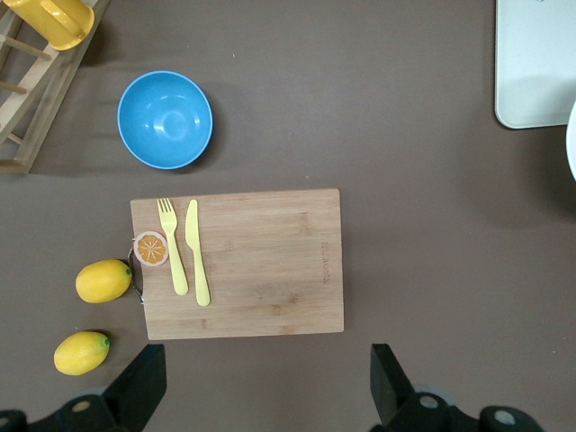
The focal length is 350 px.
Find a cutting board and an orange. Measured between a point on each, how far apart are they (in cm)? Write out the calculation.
Cutting board: at (271, 243), depth ≈ 55.6 cm
Orange: at (150, 247), depth ≈ 55.7 cm
Difference in the image plane ≈ 19.3 cm
Depth difference = 55.7 - 55.6 = 0.1 cm
Distance = √(difference in the image plane² + depth difference²) = √(19.3² + 0.1²) = 19.3 cm
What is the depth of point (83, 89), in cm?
53.8
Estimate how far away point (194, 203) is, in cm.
54.7
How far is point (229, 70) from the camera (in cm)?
53.1
